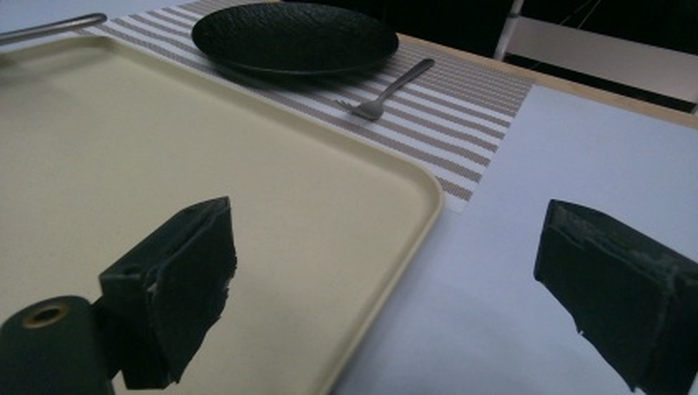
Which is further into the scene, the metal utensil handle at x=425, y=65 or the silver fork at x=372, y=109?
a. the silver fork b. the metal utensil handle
b.
